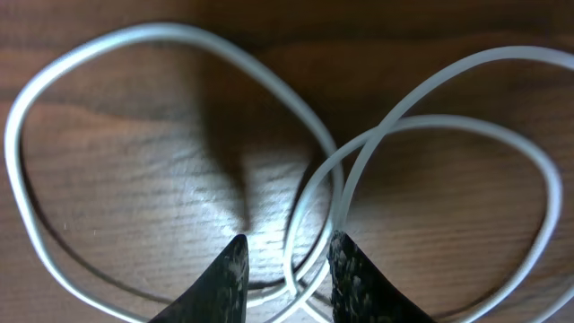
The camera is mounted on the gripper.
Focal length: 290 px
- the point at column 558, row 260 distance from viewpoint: 11cm
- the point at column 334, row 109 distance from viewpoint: 9cm
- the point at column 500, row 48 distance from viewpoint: 8cm
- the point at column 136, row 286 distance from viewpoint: 12cm
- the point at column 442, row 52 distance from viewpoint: 8cm
